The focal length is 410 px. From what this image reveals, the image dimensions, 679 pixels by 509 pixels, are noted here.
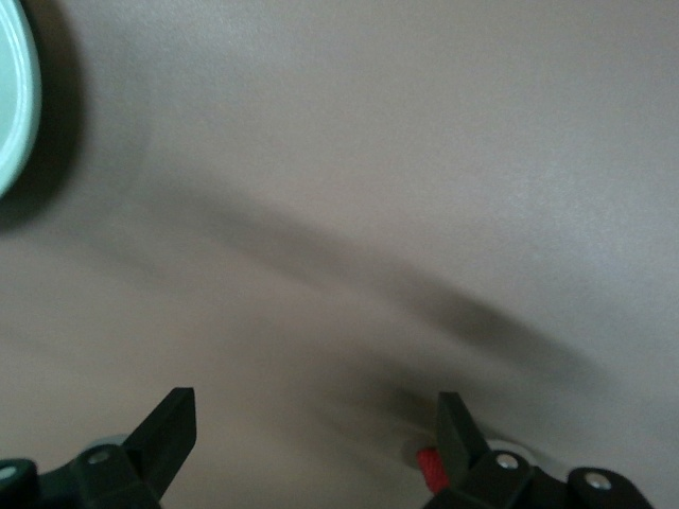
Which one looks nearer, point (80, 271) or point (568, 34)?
point (568, 34)

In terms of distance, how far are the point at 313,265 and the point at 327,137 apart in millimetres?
80

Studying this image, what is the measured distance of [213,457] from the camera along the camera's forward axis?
0.308 metres

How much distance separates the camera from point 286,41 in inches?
9.03

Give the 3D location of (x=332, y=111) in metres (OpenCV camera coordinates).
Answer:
(-0.006, -0.085, 0.238)

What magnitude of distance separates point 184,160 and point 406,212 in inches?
5.50

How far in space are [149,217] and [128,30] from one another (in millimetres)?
108

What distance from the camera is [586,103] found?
23.1 cm

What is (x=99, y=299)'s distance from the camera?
277 mm

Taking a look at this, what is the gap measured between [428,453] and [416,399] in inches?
1.63

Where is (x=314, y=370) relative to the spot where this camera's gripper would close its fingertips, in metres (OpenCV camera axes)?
(-0.009, 0.015, 0.121)

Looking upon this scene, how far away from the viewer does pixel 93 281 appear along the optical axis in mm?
274

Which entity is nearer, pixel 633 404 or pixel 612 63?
pixel 612 63

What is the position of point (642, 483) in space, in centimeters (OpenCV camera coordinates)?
(22.1, 16.5, 30.1)

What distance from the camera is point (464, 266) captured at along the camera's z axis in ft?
0.854

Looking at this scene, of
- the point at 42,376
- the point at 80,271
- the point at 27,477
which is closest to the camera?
the point at 27,477

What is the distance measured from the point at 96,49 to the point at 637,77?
1.004ft

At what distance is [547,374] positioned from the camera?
0.279m

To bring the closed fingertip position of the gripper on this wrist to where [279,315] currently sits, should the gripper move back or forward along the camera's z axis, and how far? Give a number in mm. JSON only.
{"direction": "forward", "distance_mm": 110}

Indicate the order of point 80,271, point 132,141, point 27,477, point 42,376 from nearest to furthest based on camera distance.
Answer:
point 27,477 → point 132,141 → point 80,271 → point 42,376

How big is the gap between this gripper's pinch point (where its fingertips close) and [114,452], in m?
0.076

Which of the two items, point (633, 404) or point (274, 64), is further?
point (633, 404)

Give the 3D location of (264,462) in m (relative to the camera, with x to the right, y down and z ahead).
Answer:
(-0.059, 0.153, 0.307)

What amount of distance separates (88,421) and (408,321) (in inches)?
9.78

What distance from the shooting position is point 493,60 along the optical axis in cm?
22.7

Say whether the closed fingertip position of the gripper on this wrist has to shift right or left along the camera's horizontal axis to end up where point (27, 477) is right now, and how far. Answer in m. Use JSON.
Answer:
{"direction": "left", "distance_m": 0.065}

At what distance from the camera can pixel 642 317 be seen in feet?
0.869
